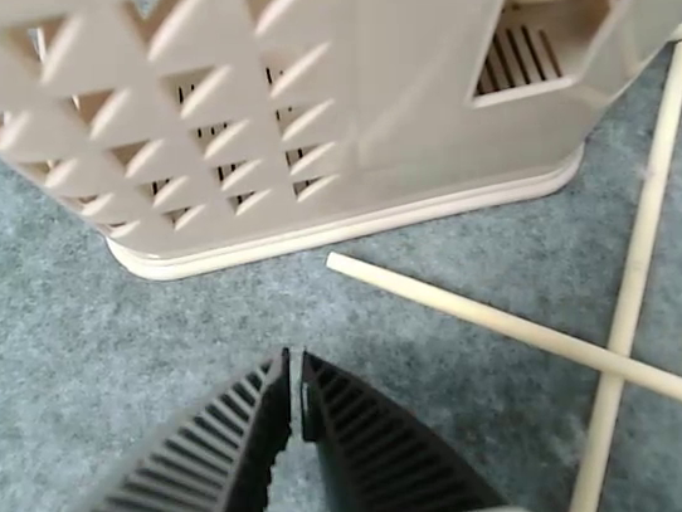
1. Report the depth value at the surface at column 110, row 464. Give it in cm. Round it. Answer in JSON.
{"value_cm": 15}
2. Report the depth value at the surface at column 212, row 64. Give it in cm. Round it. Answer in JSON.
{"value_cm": 9}
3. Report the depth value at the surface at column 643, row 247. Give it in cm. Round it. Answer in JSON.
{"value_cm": 16}
